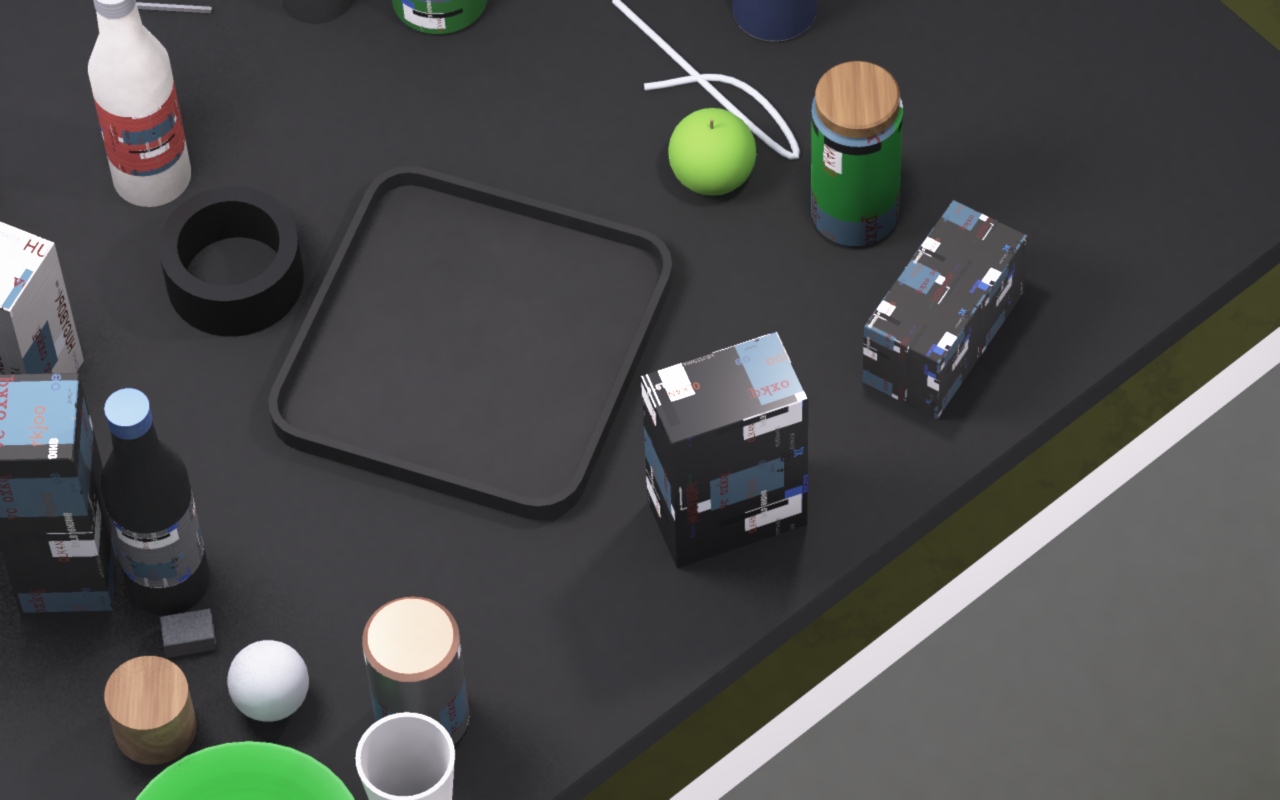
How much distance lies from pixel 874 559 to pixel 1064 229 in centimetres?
31.8

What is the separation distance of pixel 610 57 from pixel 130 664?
64.9cm

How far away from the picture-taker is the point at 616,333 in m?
3.218

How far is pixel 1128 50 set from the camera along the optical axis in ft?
10.984

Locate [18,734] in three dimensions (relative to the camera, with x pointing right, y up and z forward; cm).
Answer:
(-43.6, -23.5, 305.6)

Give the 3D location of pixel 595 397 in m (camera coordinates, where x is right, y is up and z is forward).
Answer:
(-0.033, 0.002, 3.189)

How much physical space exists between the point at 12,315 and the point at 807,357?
22.93 inches

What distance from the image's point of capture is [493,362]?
10.525 ft

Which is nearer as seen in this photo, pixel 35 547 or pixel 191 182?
pixel 35 547

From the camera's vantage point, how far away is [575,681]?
306.6 cm

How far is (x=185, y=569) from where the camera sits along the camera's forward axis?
3.063m

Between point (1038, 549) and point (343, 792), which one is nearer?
point (1038, 549)

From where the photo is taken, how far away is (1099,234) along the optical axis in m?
3.257

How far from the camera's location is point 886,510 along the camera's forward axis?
313.4 cm

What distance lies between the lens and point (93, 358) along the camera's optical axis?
3224 mm

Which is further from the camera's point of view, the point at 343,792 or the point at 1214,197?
the point at 1214,197

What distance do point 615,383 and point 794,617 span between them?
0.741 ft
